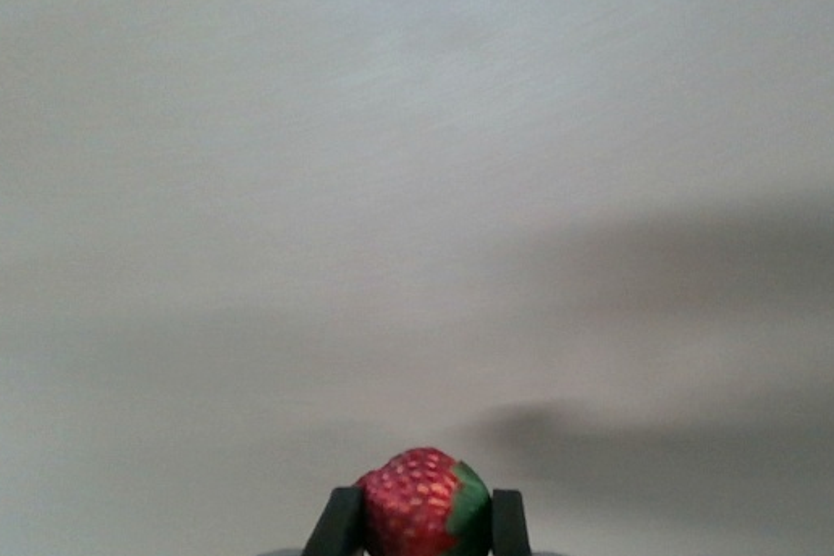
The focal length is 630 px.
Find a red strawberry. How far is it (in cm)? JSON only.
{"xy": [429, 526], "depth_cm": 14.4}
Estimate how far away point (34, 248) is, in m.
0.239
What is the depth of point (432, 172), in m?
0.197
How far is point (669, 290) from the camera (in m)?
0.189
